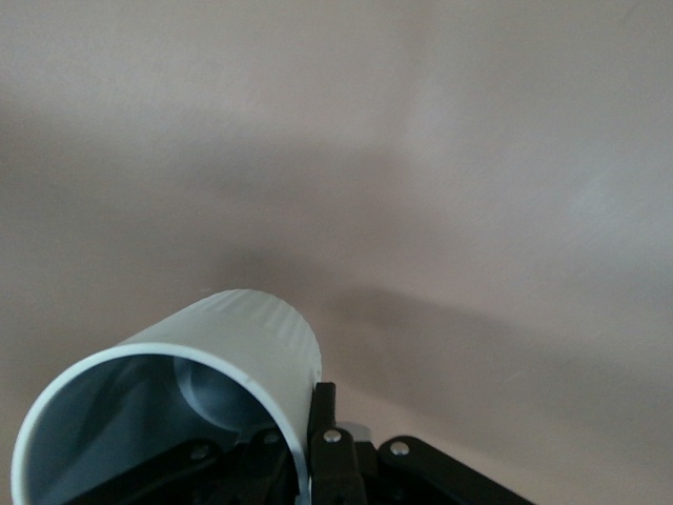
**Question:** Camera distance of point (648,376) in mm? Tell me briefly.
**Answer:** About 254mm.

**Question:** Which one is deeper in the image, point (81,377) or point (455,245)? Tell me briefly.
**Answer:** Point (455,245) is more distant.

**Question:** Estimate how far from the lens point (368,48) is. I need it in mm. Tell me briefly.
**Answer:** Close to 252mm.

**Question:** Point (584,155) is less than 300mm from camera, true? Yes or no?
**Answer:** Yes.

